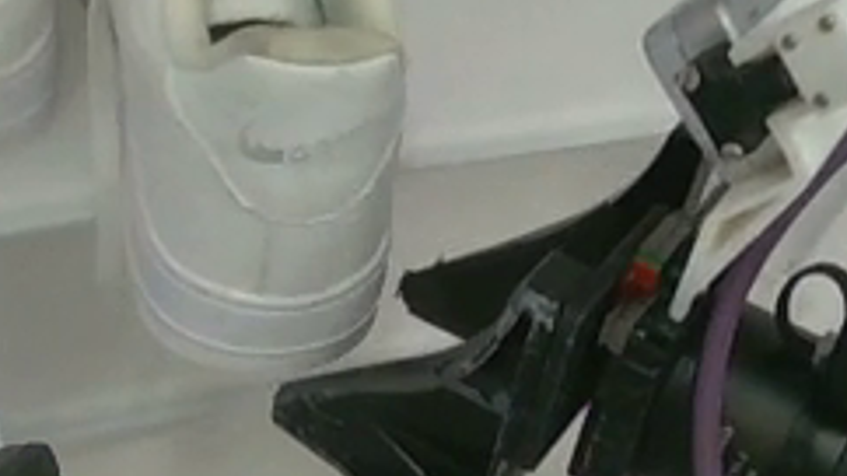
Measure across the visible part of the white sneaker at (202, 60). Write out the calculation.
Physical span ~ 8.6 cm
Edges: (94, 77), (395, 31)
Span in pixels = sqrt((395 - 94)**2 + (77 - 31)**2) = 304 px
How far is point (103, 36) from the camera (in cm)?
37.1
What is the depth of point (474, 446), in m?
0.352
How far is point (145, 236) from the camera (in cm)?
37.6
